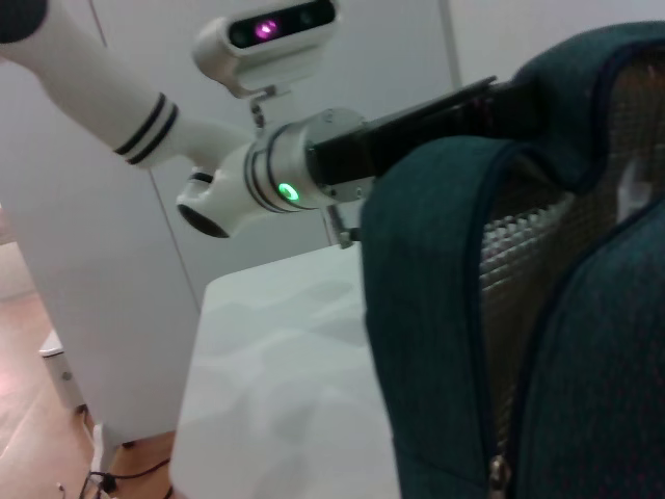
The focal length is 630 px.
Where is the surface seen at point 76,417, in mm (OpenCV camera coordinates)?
(-855, 538, 2064)

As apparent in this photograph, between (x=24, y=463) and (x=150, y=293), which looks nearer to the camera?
(x=150, y=293)

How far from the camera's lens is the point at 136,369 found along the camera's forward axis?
1.63 meters

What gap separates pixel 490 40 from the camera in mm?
1151

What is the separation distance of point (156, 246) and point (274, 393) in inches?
43.98

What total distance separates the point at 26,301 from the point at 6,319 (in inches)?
8.78

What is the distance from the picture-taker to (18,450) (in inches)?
77.18

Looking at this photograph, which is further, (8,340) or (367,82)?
(8,340)

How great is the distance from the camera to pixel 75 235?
58.90 inches

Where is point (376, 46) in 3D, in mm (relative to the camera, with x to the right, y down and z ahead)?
(80, -442, 1357)

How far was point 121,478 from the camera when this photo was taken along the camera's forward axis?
1.65 metres

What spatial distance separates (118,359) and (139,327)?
107mm

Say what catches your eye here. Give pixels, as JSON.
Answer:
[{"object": "bag", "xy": [469, 311]}]

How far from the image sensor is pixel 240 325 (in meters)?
0.60

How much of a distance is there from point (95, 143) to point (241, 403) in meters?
1.12

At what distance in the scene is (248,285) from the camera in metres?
0.70

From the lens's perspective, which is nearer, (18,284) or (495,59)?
(495,59)

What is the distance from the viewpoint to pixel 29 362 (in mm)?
2626
